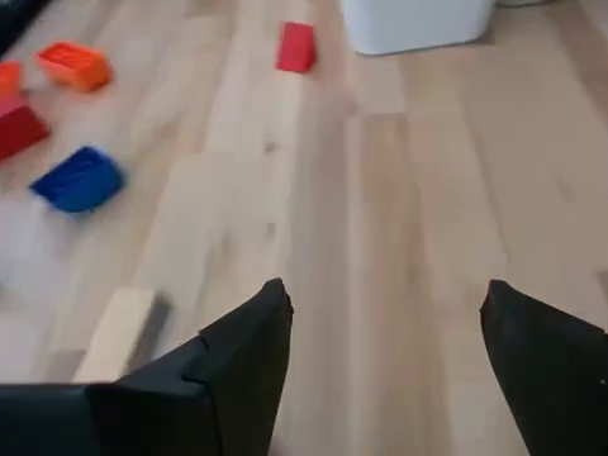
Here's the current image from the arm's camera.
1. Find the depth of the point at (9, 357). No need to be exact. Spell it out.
Twenty-four centimetres.
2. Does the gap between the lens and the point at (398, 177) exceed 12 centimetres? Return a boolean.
True
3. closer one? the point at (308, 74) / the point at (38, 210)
The point at (38, 210).
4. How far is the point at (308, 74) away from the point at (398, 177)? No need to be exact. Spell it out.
Fourteen centimetres.
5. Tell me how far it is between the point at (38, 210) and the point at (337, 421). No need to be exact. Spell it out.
Twenty-five centimetres.
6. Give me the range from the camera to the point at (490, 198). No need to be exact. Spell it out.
Twenty-four centimetres.
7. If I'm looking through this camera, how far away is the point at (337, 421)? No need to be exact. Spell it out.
Nineteen centimetres.
